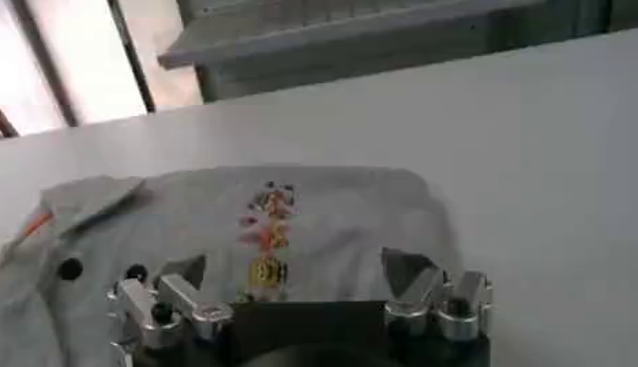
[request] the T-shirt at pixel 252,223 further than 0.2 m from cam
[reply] Yes
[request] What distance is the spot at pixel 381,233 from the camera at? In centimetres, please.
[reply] 30.0 cm
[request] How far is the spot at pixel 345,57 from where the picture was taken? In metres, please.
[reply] 1.418 m
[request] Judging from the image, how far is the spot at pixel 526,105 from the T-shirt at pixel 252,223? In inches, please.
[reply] 10.8 in
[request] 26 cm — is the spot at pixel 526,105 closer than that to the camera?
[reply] No
